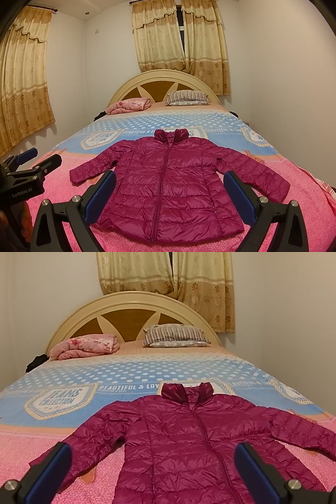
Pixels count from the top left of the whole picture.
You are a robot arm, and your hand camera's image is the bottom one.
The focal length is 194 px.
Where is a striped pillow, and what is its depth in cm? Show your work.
Location: (176, 336)
Endpoints: (144, 335), (204, 335)
Span in the image = 204 - 144 = 60 px
Actual span ≈ 55.1 cm
Depth = focal length * actual span / span in the image = 194 * 55.1 / 60 = 178.2 cm
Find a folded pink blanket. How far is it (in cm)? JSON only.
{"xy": [87, 346], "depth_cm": 145.7}
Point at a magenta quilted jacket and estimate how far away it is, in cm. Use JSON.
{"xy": [189, 466], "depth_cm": 38.8}
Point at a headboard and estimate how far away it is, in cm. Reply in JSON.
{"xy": [132, 311], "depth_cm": 187.3}
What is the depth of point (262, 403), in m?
0.678
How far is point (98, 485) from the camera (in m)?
0.369
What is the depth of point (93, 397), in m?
0.778
